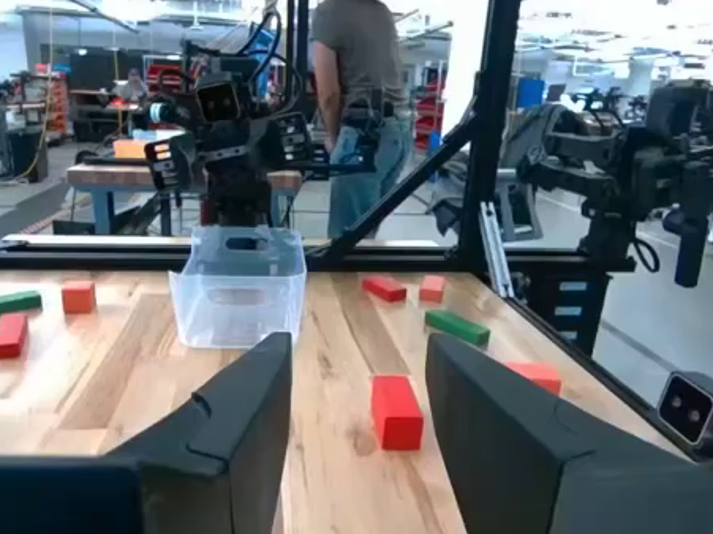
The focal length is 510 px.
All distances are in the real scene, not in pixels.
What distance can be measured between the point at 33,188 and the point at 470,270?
5396mm

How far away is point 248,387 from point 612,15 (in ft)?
16.27

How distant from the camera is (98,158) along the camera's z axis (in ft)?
5.84

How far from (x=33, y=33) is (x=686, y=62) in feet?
17.90

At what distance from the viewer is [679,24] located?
162.19 inches

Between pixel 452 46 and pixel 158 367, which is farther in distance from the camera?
pixel 452 46

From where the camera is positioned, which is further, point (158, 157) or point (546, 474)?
point (158, 157)

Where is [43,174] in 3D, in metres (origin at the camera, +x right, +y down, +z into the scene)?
(-3.078, -0.909, 4.800)

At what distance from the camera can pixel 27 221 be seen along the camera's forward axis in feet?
12.68

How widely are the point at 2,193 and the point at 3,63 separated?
47.20 inches

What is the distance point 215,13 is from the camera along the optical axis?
426.5 cm

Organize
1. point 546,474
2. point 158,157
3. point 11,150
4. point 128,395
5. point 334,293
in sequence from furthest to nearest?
point 11,150 > point 334,293 > point 158,157 > point 128,395 > point 546,474

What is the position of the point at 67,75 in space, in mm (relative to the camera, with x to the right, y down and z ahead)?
(-2573, -1707, 4356)

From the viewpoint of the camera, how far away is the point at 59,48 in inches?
169.00

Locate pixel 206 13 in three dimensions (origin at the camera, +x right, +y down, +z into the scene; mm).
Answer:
(-1280, -2154, 4256)

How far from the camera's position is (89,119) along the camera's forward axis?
4.48m

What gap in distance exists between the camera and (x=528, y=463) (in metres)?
0.07

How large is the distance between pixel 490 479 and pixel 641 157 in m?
0.83

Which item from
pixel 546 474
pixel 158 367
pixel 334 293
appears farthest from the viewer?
pixel 334 293

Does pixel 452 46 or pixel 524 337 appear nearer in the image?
pixel 524 337

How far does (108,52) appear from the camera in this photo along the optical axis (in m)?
4.32

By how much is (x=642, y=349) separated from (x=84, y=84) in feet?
15.41

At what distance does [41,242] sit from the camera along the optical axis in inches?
29.91
